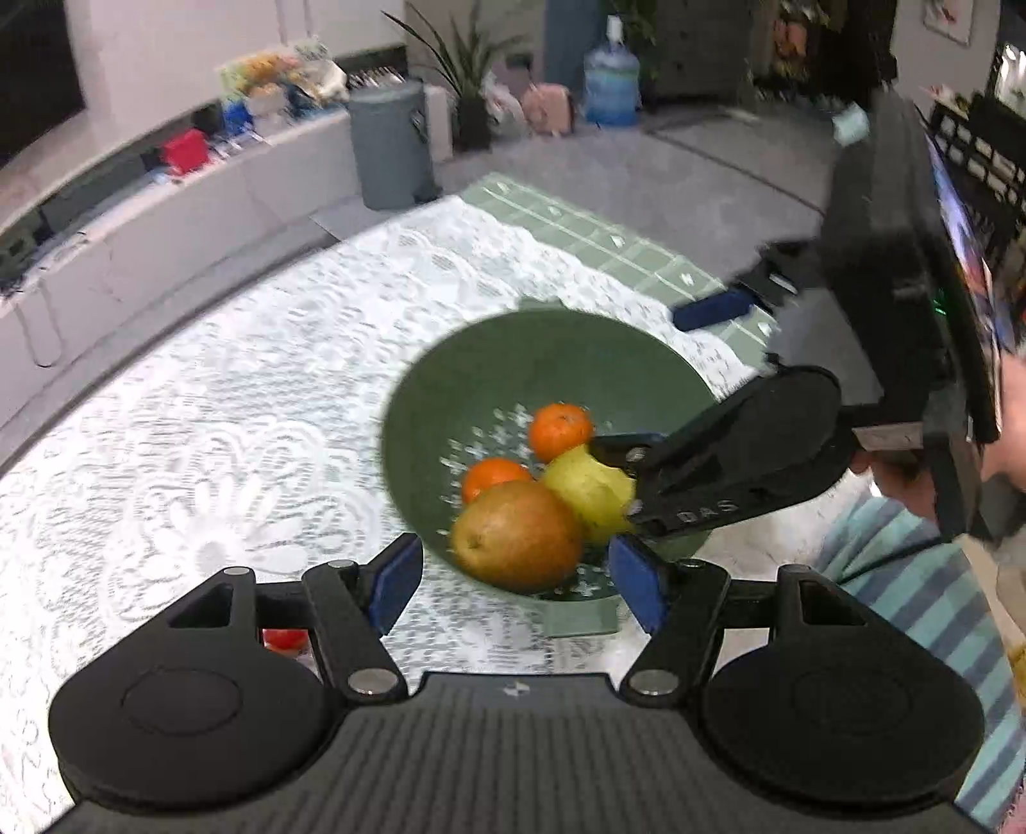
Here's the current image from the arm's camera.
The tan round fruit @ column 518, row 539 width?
0.059 metres, roughly.
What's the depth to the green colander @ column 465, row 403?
It's 0.332 metres away.
